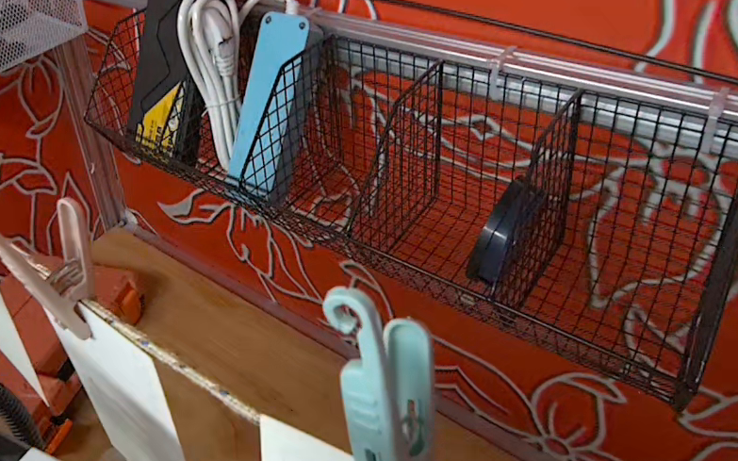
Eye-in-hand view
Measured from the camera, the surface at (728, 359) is 56 centimeters away.
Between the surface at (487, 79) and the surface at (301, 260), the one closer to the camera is the surface at (487, 79).
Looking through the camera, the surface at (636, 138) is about 50 centimeters away.
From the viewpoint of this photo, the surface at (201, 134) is 61 centimeters away.
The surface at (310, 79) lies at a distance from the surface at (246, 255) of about 39 centimeters.
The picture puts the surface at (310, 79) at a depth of 56 centimeters.
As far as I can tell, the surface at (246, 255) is 89 centimeters from the camera.
